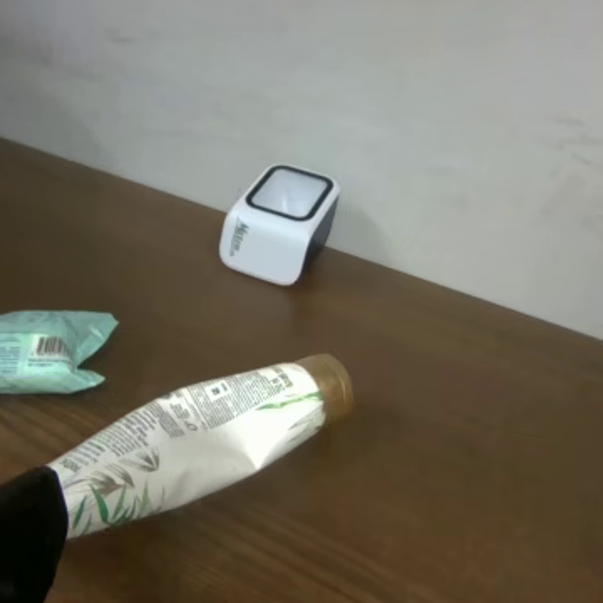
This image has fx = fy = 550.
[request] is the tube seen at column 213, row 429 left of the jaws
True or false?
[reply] true
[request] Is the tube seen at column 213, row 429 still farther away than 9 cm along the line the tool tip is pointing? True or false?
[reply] true
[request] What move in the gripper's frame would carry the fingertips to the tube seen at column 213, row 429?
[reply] 6.6 cm to the left / 12.0 cm down / 17.3 cm forward
